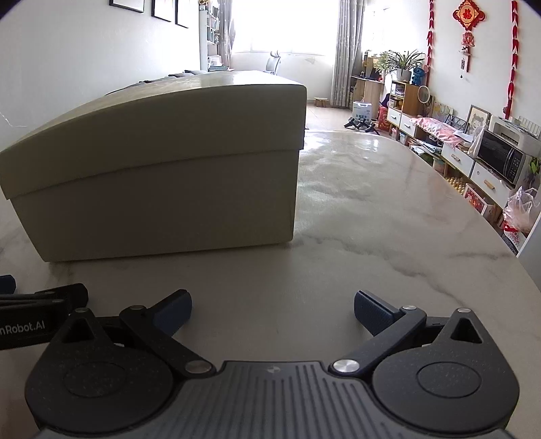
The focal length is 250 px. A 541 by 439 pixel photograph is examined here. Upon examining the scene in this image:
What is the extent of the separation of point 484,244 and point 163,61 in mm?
2578

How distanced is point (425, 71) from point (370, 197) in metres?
3.225

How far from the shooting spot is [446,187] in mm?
295

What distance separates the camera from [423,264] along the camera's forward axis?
18.2 cm

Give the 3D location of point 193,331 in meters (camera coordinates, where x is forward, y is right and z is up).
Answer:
(0.141, -0.049, -0.060)

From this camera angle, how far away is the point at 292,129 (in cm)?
14.6

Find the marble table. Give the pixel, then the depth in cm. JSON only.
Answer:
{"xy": [389, 209], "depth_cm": 24.5}

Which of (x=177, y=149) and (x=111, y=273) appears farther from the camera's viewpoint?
(x=111, y=273)

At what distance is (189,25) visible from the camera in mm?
2191

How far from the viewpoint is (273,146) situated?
15.1 centimetres

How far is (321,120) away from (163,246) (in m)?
3.606

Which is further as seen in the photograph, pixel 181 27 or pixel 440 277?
pixel 181 27

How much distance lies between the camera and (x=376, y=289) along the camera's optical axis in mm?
165

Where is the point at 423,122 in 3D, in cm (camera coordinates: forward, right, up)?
(218.0, 157.9, 116.9)

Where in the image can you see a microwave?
(504, 159)

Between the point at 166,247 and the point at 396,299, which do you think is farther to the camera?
the point at 166,247

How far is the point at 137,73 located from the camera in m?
1.387

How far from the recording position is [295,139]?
5.96 inches

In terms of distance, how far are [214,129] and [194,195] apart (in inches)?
1.91
